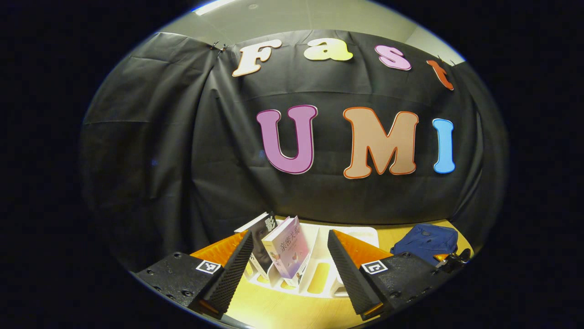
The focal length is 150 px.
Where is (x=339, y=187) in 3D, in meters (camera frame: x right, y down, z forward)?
(0.202, 0.097, 0.594)

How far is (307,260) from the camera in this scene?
1.344 ft

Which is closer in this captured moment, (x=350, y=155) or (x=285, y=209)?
(x=350, y=155)

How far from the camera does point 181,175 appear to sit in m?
0.576

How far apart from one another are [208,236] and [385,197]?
0.976 m

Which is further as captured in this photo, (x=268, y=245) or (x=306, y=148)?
(x=306, y=148)

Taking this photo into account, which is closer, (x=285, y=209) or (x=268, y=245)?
(x=268, y=245)

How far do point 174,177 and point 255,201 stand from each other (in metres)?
0.477

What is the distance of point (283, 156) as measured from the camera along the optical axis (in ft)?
2.077

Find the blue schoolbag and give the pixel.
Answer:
(426, 242)

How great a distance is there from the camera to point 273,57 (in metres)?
0.593

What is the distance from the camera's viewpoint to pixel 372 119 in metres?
0.474

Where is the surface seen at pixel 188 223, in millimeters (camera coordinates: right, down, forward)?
(-559, 344, 579)

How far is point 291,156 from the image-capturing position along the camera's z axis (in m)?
0.623

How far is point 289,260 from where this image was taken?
323mm

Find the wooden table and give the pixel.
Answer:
(283, 315)

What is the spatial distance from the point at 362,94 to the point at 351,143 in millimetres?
250

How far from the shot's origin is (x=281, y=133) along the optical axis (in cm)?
62.7

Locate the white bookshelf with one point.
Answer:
(319,274)

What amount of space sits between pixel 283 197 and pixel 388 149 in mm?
552
